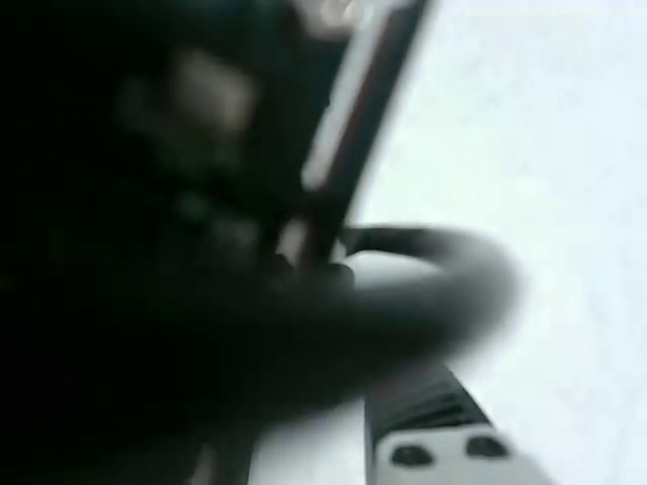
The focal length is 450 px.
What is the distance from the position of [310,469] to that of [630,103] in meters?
0.14

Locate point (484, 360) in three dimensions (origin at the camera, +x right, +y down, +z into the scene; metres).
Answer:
(0.044, 0.034, 0.132)

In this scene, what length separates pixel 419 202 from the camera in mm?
128

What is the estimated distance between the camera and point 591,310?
0.13 meters

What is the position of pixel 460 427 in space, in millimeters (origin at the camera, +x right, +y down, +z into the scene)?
(23, 33, 81)

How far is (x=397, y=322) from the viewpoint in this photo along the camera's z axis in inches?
4.83

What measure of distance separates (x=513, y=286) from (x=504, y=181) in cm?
3.0

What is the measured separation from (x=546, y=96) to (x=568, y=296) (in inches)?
2.21

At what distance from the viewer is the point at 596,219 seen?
12.8 cm

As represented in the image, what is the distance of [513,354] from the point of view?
5.18 inches

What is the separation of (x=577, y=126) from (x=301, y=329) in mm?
94

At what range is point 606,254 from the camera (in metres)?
0.13

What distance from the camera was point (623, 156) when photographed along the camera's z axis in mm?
126

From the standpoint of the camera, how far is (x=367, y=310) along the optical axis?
0.12 meters

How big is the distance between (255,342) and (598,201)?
102 mm

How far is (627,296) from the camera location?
0.13 m

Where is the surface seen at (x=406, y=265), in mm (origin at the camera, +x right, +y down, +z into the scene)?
(20, 6, 126)

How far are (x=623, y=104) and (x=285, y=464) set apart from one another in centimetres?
13.9
